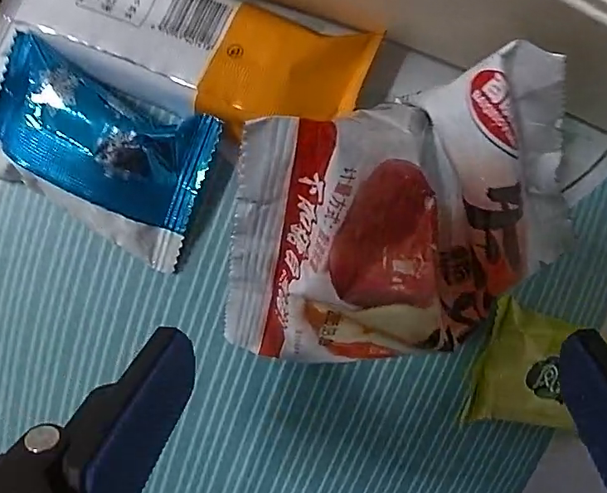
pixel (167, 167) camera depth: 0.149 meters.
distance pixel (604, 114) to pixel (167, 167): 0.140 meters.
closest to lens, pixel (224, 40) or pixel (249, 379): Pixel (224, 40).
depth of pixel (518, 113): 0.108 meters.
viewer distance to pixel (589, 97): 0.130 meters.
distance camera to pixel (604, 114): 0.140 meters.
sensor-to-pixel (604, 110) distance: 0.136 meters.
